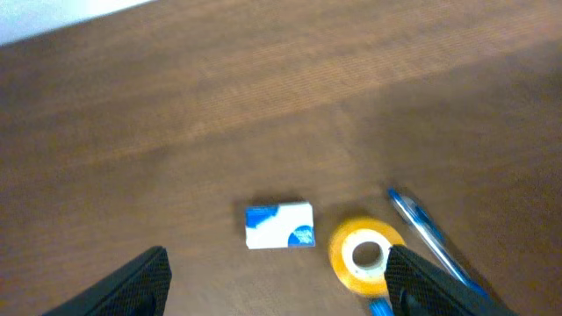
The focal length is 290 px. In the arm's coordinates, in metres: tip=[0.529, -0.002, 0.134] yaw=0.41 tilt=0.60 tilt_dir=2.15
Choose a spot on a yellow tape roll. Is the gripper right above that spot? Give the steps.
Yellow tape roll: at (362, 229)
Spot straight below the gripper: (299, 224)
Error right in the picture ≈ 0.047 m
Error up in the picture ≈ -0.003 m
Picture right, in the arm's axes = (cos(yaw), sin(yaw)) = (cos(0.41), sin(0.41)) = (0.917, 0.399)
Picture up, in the arm's axes = (-sin(yaw), cos(yaw)) = (-0.399, 0.917)
Move = error right · picture right + error up · picture up = 0.047 · (0.917, 0.399) + (-0.003) · (-0.399, 0.917) = (0.044, 0.016) m
Target = tip + move = (0.529, -0.002) + (0.044, 0.016) = (0.573, 0.014) m
Length of the move = √(0.044² + 0.016²) = 0.047 m
Lined up (within 0.02 m)? 0.047 ≥ 0.02, so no
